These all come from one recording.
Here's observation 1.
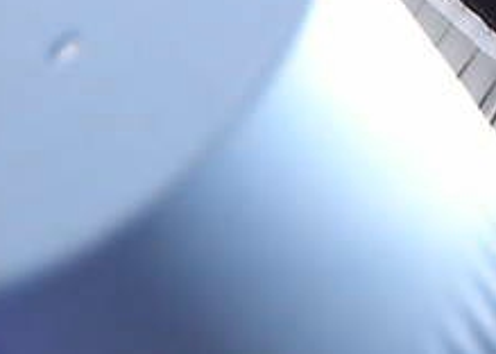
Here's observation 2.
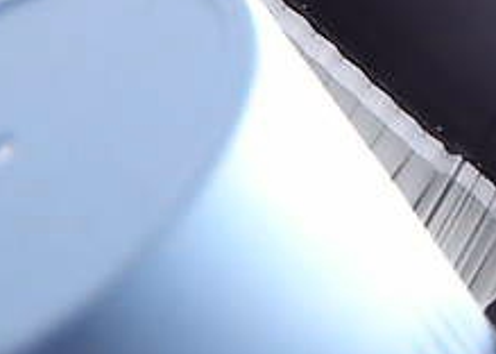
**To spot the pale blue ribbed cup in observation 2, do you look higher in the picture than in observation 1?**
No

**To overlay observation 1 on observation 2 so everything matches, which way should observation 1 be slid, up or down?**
Down

